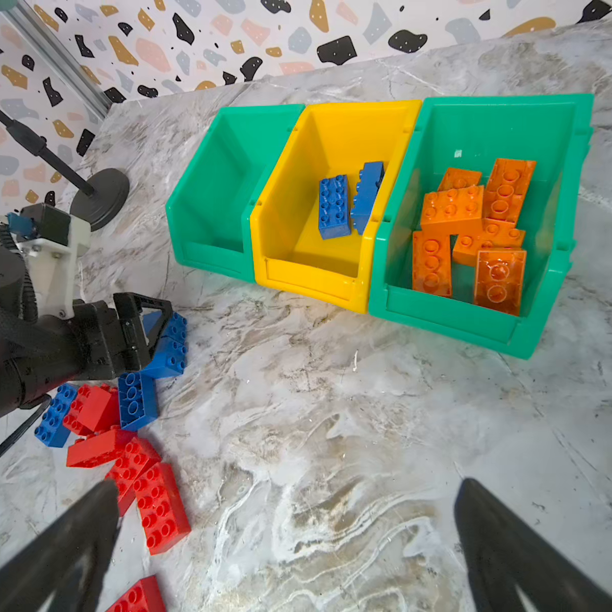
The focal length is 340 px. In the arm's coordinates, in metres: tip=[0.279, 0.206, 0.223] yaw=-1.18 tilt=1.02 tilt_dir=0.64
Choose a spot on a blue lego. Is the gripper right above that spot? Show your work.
Blue lego: pixel (333, 187)
Spot straight below the gripper: (388, 505)
Offset right in the image ≈ -0.017 m
Offset up in the image ≈ 0.288 m
Image right, in the arm's axes = (cos(yaw), sin(yaw)) = (cos(-1.18), sin(-1.18)) = (0.381, -0.925)
Image up, in the arm's axes = (-sin(yaw), cos(yaw)) = (0.925, 0.381)
Move = offset right * image right + offset up * image up = -0.017 * (0.381, -0.925) + 0.288 * (0.925, 0.381) = (0.260, 0.125) m
Goal = tip + move = (0.279, 0.206) + (0.260, 0.125) = (0.539, 0.331) m
Length of the move = sqrt(0.260^2 + 0.125^2) = 0.288 m
Lined up (within 0.02 m)? 0.288 >= 0.02, so no
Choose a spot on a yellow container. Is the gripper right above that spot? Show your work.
Yellow container: pixel (343, 136)
Spot straight below the gripper: (388, 505)
Offset right in the image ≈ 0.005 m (measured parallel to the ground, though from here the point appears left of the landing spot)
Offset up in the image ≈ 0.324 m
Image right, in the arm's axes = (cos(yaw), sin(yaw)) = (cos(-1.18), sin(-1.18)) = (0.381, -0.925)
Image up, in the arm's axes = (-sin(yaw), cos(yaw)) = (0.925, 0.381)
Move = offset right * image right + offset up * image up = 0.005 * (0.381, -0.925) + 0.324 * (0.925, 0.381) = (0.302, 0.119) m
Goal = tip + move = (0.279, 0.206) + (0.302, 0.119) = (0.581, 0.325) m
Length of the move = sqrt(0.302^2 + 0.119^2) = 0.325 m
Lined up (within 0.02 m)? 0.325 >= 0.02, so no
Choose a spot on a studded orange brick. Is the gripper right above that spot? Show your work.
Studded orange brick: pixel (432, 262)
Spot straight below the gripper: (388, 505)
Offset right in the image ≈ 0.067 m
Offset up in the image ≈ 0.180 m
Image right, in the arm's axes = (cos(yaw), sin(yaw)) = (cos(-1.18), sin(-1.18)) = (0.381, -0.925)
Image up, in the arm's axes = (-sin(yaw), cos(yaw)) = (0.925, 0.381)
Move = offset right * image right + offset up * image up = 0.067 * (0.381, -0.925) + 0.180 * (0.925, 0.381) = (0.192, 0.007) m
Goal = tip + move = (0.279, 0.206) + (0.192, 0.007) = (0.471, 0.213) m
Length of the move = sqrt(0.192^2 + 0.007^2) = 0.192 m
Lined up (within 0.02 m)? 0.192 >= 0.02, so no
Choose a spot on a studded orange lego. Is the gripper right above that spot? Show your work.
Studded orange lego: pixel (510, 177)
Spot straight below the gripper: (388, 505)
Offset right in the image ≈ 0.144 m
Offset up in the image ≈ 0.242 m
Image right, in the arm's axes = (cos(yaw), sin(yaw)) = (cos(-1.18), sin(-1.18)) = (0.381, -0.925)
Image up, in the arm's axes = (-sin(yaw), cos(yaw)) = (0.925, 0.381)
Move = offset right * image right + offset up * image up = 0.144 * (0.381, -0.925) + 0.242 * (0.925, 0.381) = (0.279, -0.041) m
Goal = tip + move = (0.279, 0.206) + (0.279, -0.041) = (0.558, 0.165) m
Length of the move = sqrt(0.279^2 + (-0.041)^2) = 0.282 m
Lined up (within 0.02 m)? 0.282 >= 0.02, so no
